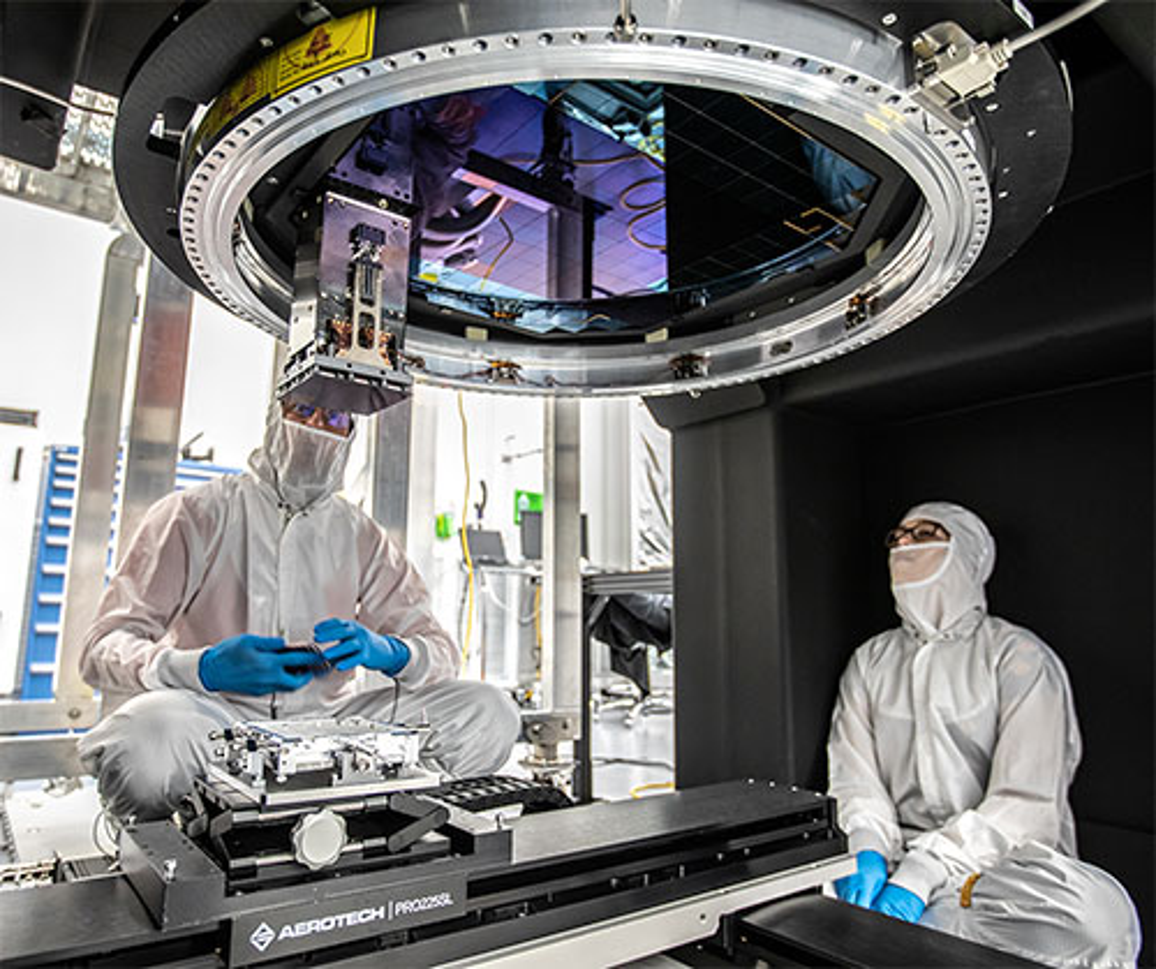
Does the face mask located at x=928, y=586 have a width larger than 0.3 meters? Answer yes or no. no
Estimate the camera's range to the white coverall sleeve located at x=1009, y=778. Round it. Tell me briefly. About 1.9 meters.
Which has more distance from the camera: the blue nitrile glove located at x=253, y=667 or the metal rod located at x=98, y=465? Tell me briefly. The metal rod, by depth.
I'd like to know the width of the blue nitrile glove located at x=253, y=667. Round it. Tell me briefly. Around 0.1 meters, I'd say.
